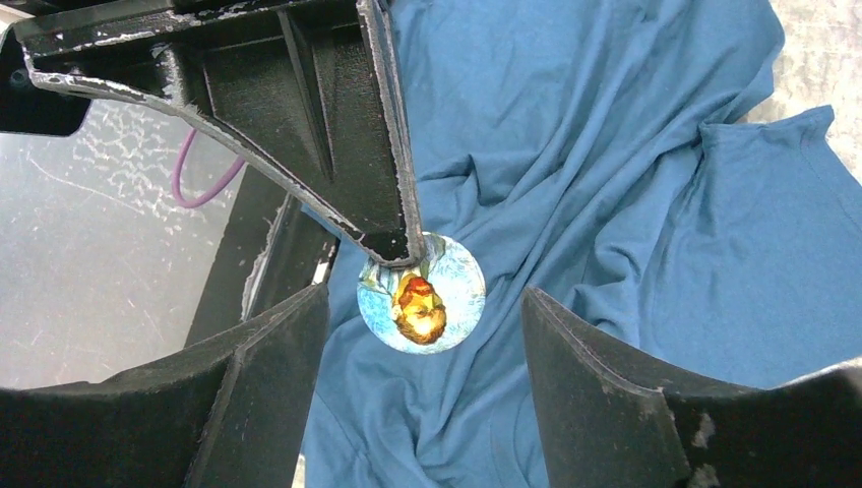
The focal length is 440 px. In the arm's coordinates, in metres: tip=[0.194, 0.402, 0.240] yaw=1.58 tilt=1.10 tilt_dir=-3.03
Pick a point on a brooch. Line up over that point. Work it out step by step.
Brooch: pixel (421, 293)
Where the gripper would land: (422, 297)
Offset right in the picture ≈ 0.001 m
Offset up in the picture ≈ 0.001 m
Picture right, in the arm's axes = (cos(yaw), sin(yaw)) = (cos(1.58), sin(1.58)) = (-0.009, 1.000)
Picture up, in the arm's axes = (-sin(yaw), cos(yaw)) = (-1.000, -0.009)
Move = offset right × picture right + offset up × picture up = 0.001 × (-0.009, 1.000) + 0.001 × (-1.000, -0.009) = (-0.001, 0.001) m
New position = tip + move = (0.194, 0.402) + (-0.001, 0.001) = (0.193, 0.403) m
Distance to move = √((-0.001)² + 0.001²) = 0.001 m
Lined up already (within 0.02 m)? 0.001 < 0.02, so yes
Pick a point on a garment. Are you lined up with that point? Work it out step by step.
Garment: pixel (610, 203)
Where the gripper would land: (422, 297)
Offset right in the picture ≈ 0.099 m
Offset up in the picture ≈ 0.088 m
Picture right, in the arm's axes = (cos(yaw), sin(yaw)) = (cos(1.58), sin(1.58)) = (-0.009, 1.000)
Picture up, in the arm's axes = (-sin(yaw), cos(yaw)) = (-1.000, -0.009)
Move = offset right × picture right + offset up × picture up = 0.099 × (-0.009, 1.000) + 0.088 × (-1.000, -0.009) = (-0.089, 0.098) m
New position = tip + move = (0.194, 0.402) + (-0.089, 0.098) = (0.105, 0.500) m
Distance to move = √((-0.089)² + 0.098²) = 0.132 m
Lined up (within 0.02 m)? 0.132 ≥ 0.02, so no
